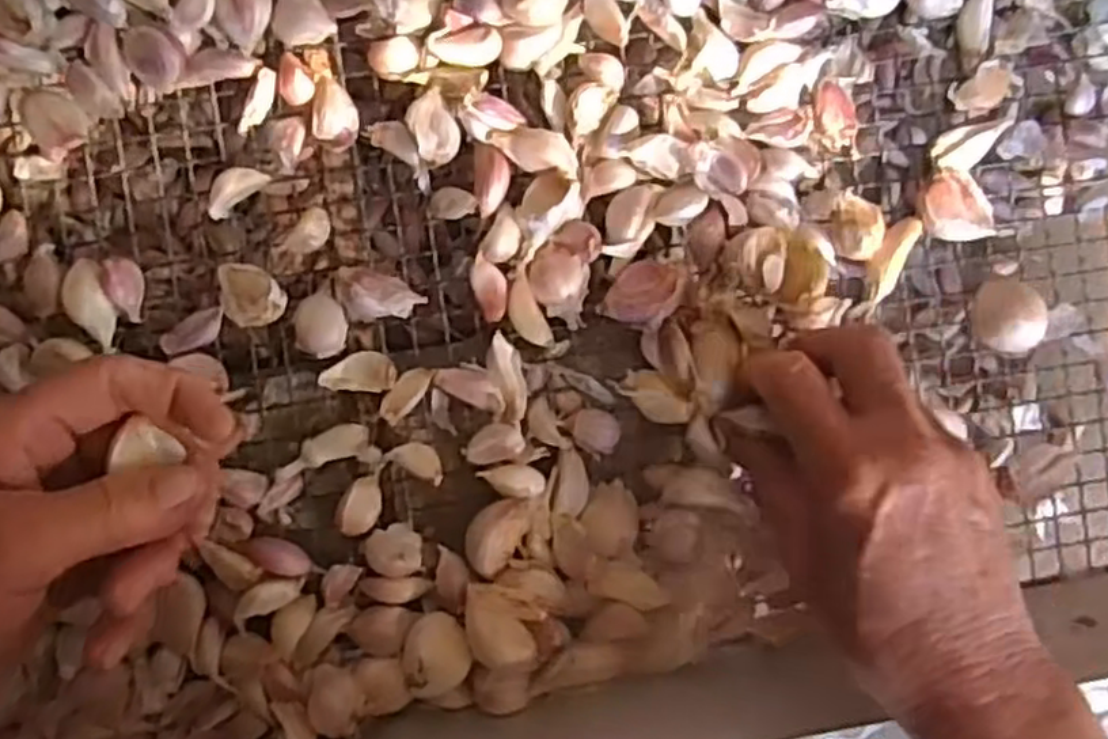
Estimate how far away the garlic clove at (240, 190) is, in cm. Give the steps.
Edges: (210, 218), (266, 173)
Real size ≈ 2.9 cm
Size in pixels = √((266 - 210)² + (218 - 173)²) = 72 px
Focal length ≈ 910 px
Distance from the camera = focal length · real size / size in pixels = 910 · 2.9 / 72 = 36.7 cm
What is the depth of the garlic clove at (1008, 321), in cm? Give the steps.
Edges: (968, 316), (1049, 316)
Real size ≈ 3.4 cm
Size in pixels = 1049 - 968 = 81 px
Distance from the camera = focal length · real size / size in pixels = 910 · 3.4 / 81 = 38.2 cm
